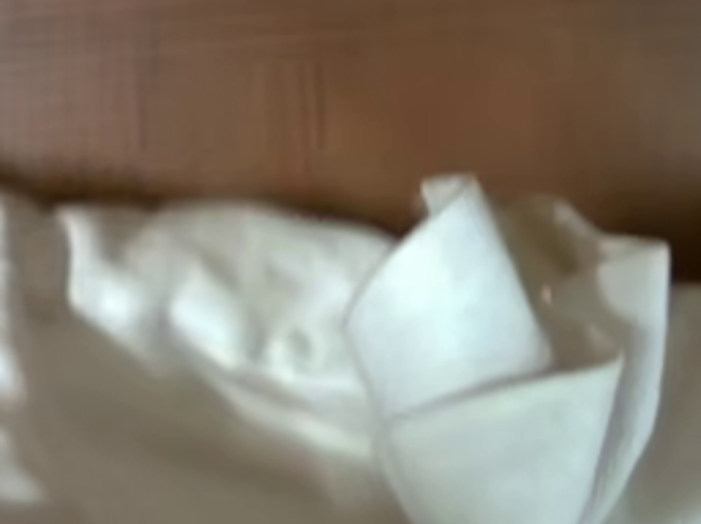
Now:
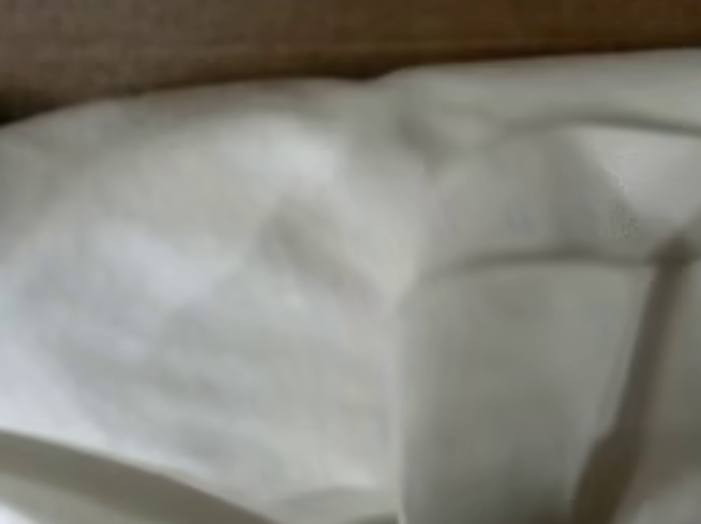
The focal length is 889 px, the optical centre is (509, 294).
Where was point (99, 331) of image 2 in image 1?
out of view
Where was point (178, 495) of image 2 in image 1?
out of view
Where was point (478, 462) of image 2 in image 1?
out of view
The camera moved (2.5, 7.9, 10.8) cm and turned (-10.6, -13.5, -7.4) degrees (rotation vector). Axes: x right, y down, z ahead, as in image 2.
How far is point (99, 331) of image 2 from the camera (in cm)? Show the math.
Match in image 1: out of view, so can't triangulate
Depth ≈ 13.6 cm
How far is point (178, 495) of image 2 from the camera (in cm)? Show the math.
Match in image 1: out of view, so can't triangulate
Depth ≈ 14.7 cm
